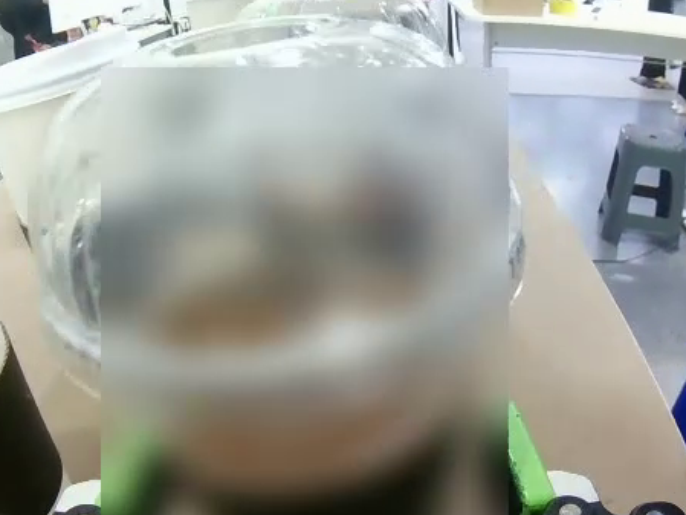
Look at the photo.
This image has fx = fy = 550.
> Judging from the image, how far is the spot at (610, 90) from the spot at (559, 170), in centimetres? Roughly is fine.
177 cm
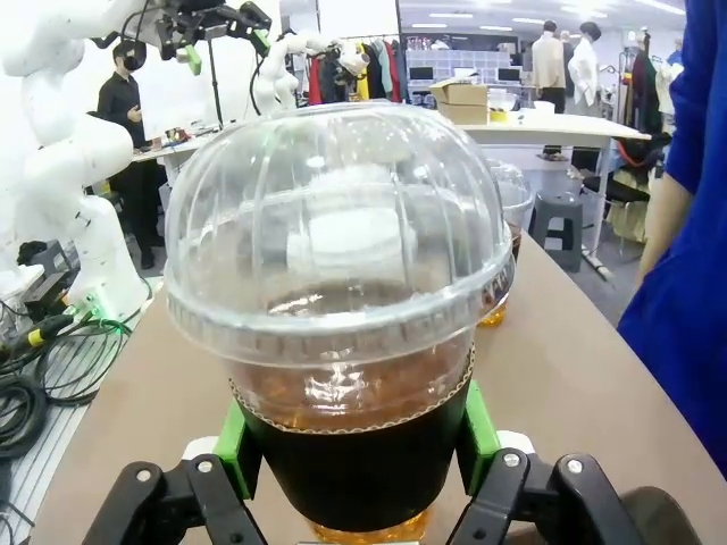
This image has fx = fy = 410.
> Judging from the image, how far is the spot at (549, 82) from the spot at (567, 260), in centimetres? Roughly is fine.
310 cm
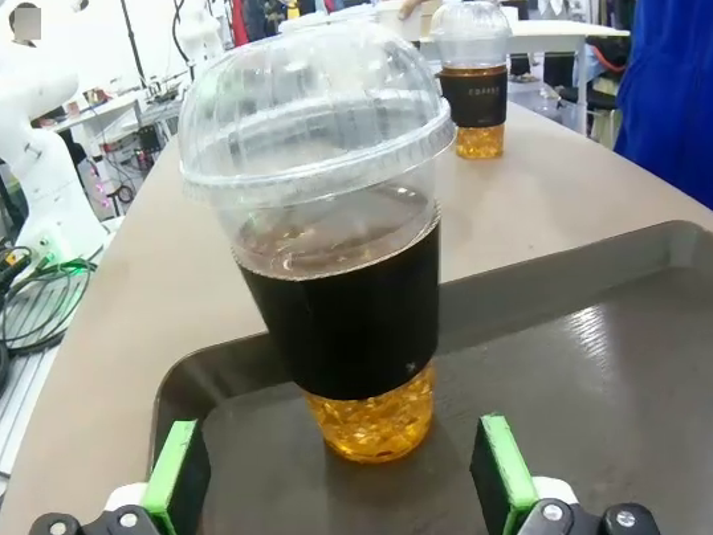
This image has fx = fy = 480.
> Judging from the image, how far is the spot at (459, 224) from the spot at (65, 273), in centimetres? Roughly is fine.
70 cm
